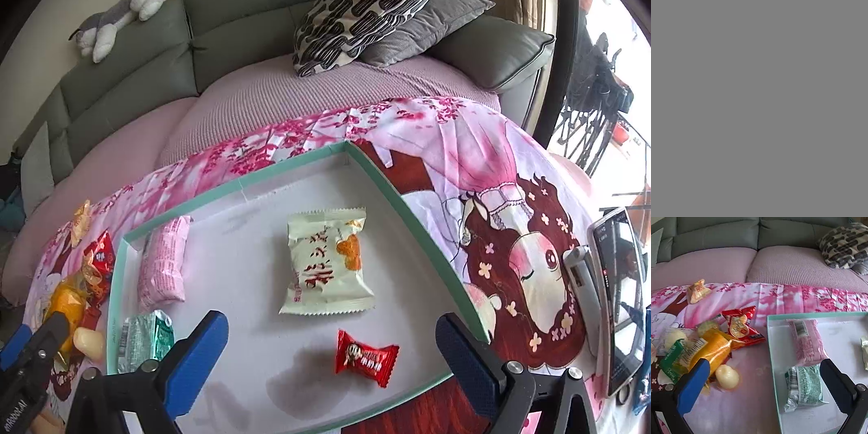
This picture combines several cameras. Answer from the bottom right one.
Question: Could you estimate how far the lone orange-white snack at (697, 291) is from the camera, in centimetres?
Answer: Roughly 33.1 cm.

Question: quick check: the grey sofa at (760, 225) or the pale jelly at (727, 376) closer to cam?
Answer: That would be the pale jelly.

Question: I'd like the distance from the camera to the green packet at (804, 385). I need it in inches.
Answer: The depth is 6.4 in.

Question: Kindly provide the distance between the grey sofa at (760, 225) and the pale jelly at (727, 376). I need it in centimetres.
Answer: I get 100.8 cm.

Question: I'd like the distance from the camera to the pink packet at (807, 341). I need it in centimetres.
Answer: 20.3 cm or so.

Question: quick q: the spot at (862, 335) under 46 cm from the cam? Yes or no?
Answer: Yes.

